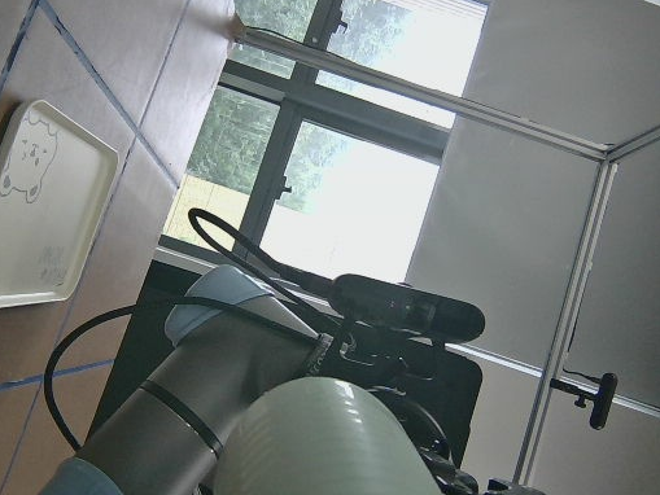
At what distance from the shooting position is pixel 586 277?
54.84 inches

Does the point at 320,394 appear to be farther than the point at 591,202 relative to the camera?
No

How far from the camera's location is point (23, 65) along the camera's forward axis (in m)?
0.555

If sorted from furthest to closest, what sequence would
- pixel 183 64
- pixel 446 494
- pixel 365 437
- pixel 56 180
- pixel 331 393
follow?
pixel 183 64 > pixel 56 180 > pixel 446 494 > pixel 331 393 > pixel 365 437

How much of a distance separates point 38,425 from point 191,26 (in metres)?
0.710

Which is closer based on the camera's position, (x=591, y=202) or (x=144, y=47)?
(x=144, y=47)

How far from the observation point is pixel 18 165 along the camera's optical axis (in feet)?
1.981

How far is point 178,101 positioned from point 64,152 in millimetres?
452

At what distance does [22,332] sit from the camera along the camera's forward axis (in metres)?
0.748

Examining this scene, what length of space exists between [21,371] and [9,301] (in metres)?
0.156

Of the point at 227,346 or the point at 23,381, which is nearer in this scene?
the point at 227,346

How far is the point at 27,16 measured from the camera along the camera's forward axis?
53.5 centimetres

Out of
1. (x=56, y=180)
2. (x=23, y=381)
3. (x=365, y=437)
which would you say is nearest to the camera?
(x=365, y=437)

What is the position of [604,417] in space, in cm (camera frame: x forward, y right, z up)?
(130.2, 58.1, -36.1)

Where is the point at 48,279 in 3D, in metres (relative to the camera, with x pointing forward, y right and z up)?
(0.775, -0.369, -0.042)

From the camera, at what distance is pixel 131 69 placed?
0.832 m

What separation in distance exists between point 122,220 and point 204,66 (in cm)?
39.2

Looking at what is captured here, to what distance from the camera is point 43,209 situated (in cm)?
69.0

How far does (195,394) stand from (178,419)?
2.2 centimetres

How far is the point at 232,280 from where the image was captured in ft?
1.646

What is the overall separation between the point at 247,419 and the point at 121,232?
91.4 cm

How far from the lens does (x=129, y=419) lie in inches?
16.09

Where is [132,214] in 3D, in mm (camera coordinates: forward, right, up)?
(1060, -351, 59)
